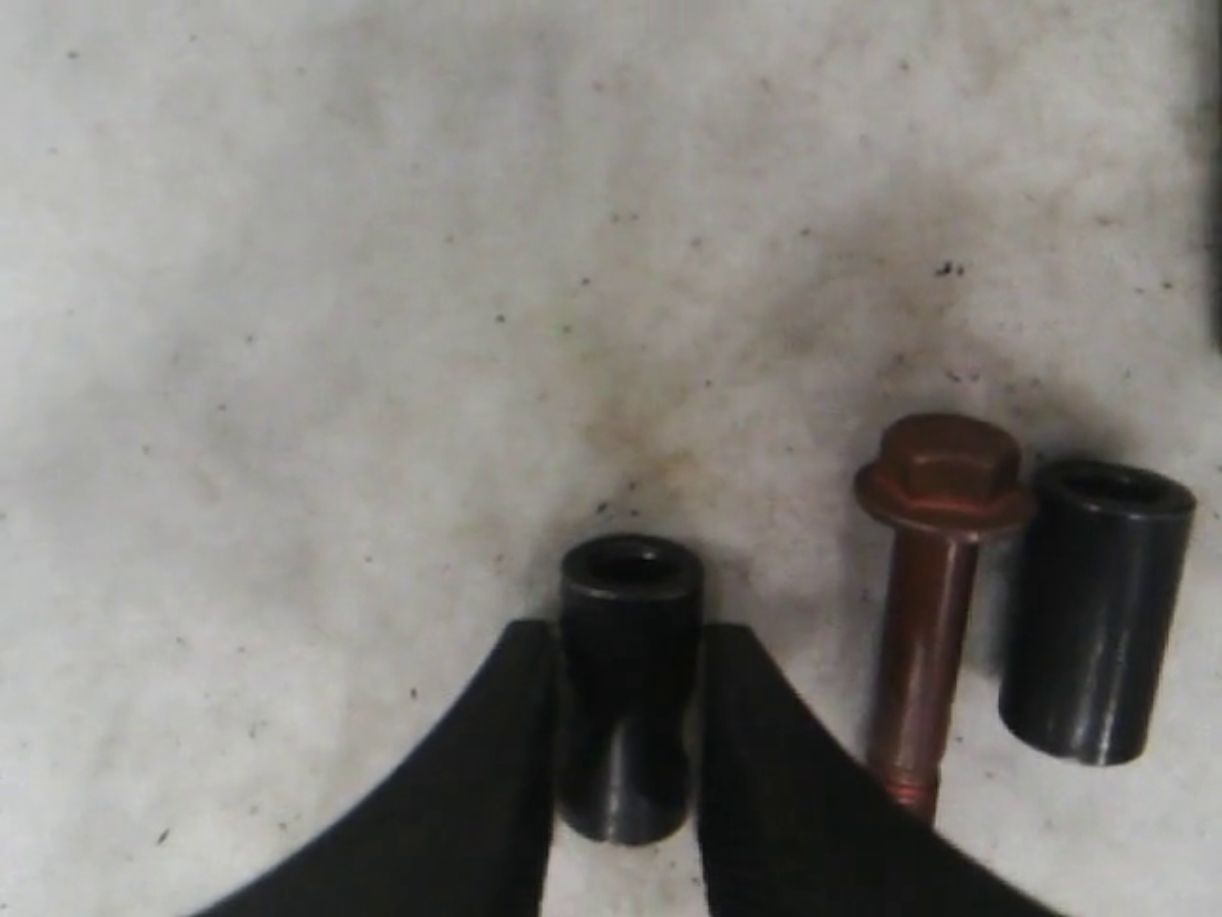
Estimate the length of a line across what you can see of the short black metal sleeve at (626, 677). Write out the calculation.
True size ~ 3.6 cm
Edges: (617, 843), (634, 536)
Apparent size = sqrt((634 - 617)**2 + (843 - 536)**2) = 307 px
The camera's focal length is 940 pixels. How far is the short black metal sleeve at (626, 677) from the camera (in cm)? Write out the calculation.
Depth = focal length * true size / apparent size = 940 * 3.6 / 307 = 11.0 cm
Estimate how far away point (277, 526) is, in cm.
12.0
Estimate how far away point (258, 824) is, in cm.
13.4
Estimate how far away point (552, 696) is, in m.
0.099
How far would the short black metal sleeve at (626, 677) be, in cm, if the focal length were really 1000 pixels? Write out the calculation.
Depth = focal length * true size / apparent size = 1000 * 3.6 / 307 = 11.7 cm
